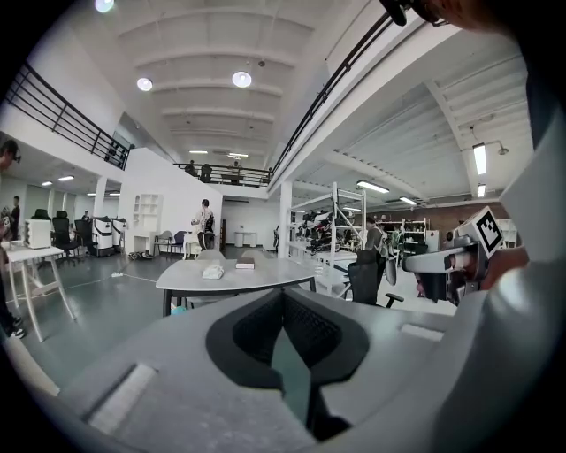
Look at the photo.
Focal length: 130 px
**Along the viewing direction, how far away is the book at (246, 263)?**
1.15 meters

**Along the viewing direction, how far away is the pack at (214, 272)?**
0.87 meters

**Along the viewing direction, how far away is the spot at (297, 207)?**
3.01 meters

